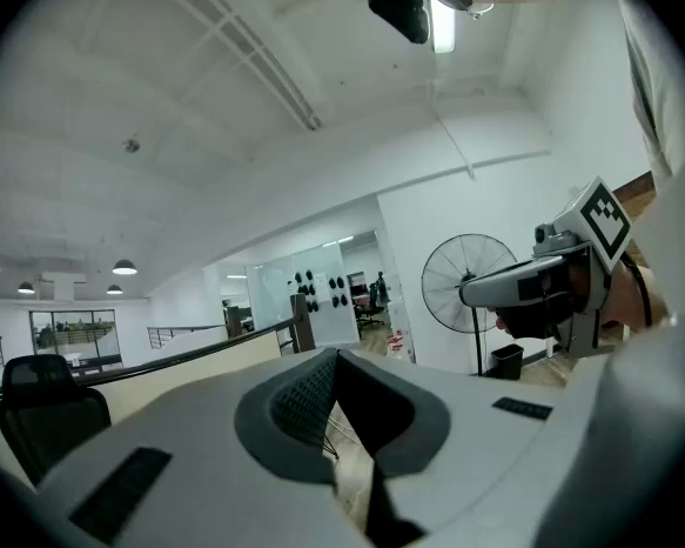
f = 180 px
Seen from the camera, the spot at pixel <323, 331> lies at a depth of 4.15 m.
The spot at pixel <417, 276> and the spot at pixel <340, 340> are 2.90 m apart.
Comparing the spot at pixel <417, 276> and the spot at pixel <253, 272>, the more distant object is the spot at pixel <253, 272>.
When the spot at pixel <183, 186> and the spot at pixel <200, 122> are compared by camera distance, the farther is the spot at pixel <183, 186>.
